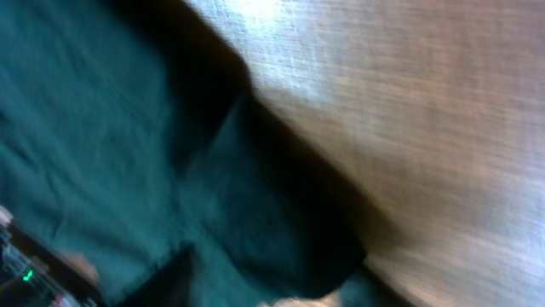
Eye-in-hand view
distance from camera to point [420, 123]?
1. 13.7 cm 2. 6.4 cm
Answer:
2
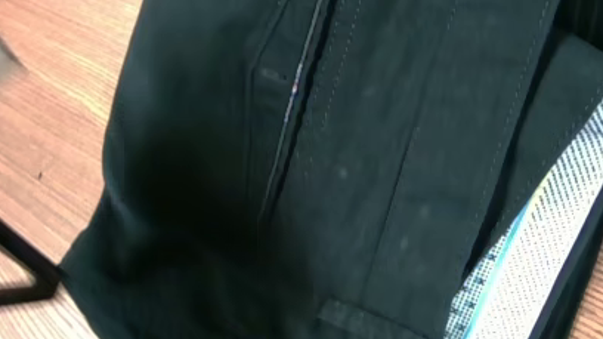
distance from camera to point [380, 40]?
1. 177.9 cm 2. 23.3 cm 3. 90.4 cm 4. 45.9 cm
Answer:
2
